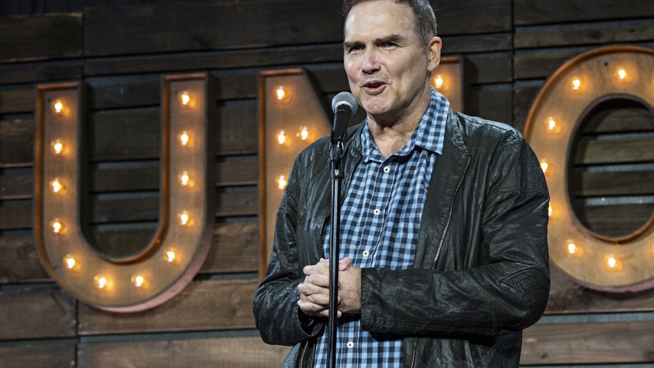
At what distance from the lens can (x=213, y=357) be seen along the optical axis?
31.2ft

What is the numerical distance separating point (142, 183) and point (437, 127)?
5368 millimetres

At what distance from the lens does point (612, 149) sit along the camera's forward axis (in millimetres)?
9196

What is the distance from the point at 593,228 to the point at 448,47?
1.16 meters

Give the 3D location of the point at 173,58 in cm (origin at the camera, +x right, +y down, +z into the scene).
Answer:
(-78, -64, 1007)

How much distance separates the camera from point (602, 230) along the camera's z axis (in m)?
9.13

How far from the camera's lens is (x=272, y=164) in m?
9.53

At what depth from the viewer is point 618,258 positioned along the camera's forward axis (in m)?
8.77

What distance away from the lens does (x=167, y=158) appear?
9.75 metres

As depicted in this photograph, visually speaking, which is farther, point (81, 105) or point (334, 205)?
point (81, 105)

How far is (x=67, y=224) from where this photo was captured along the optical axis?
9796 mm

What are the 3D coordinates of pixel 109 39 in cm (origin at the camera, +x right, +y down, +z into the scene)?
(-112, -74, 1020)

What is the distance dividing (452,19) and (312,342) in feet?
17.0

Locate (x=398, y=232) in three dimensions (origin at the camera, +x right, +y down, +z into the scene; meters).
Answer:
(0.16, 0.11, 4.49)

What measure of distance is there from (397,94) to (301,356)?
0.68 metres

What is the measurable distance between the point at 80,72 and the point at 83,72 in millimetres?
17

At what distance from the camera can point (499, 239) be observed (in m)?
4.37

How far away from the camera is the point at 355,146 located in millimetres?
4921

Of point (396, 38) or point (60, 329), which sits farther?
point (60, 329)

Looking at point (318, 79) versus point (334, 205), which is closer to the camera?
point (334, 205)

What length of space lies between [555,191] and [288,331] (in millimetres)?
4698
